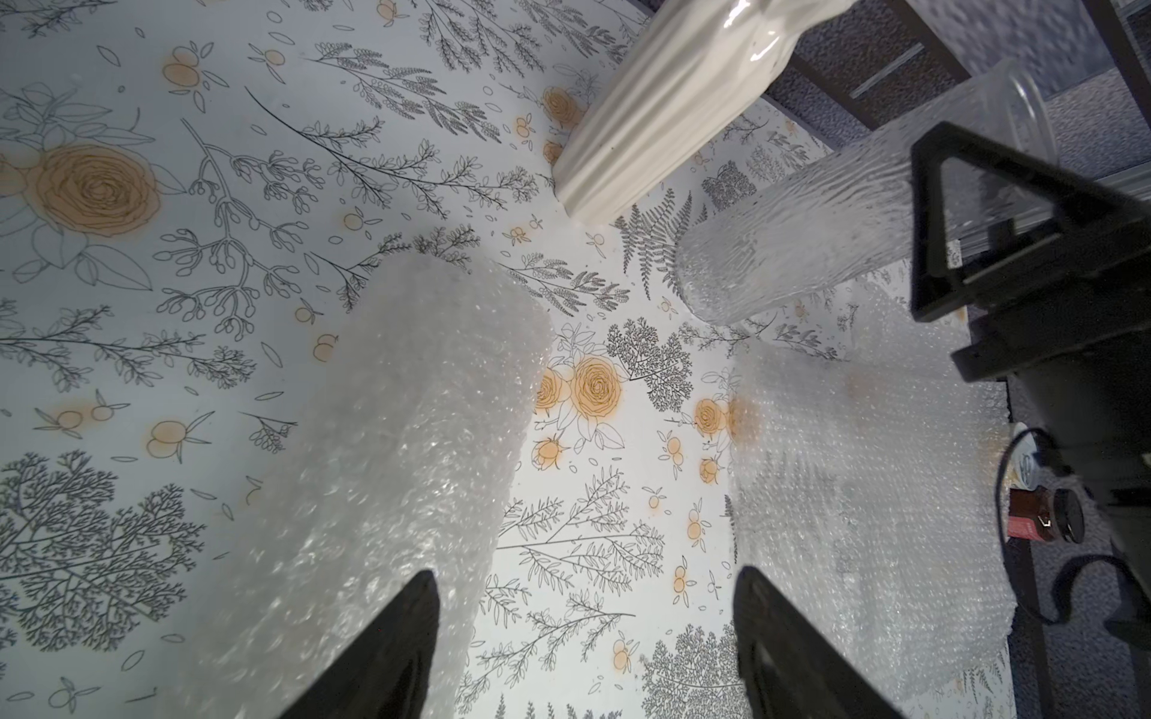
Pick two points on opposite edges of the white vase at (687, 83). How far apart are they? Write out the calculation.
Real size ~ 5.5 cm
Opposite edges: (641, 36), (727, 123)
Size in the image = sqrt((727 - 641)**2 + (123 - 36)**2) = 122 px
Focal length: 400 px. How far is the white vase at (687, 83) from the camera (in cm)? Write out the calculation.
Depth = focal length * real size / size in the image = 400 * 5.5 / 122 = 18.0 cm
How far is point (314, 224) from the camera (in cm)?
21.3
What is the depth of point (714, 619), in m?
0.30
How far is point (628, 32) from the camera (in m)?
0.35
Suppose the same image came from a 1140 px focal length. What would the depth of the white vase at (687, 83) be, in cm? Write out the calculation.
Depth = focal length * real size / size in the image = 1140 * 5.5 / 122 = 51.4 cm
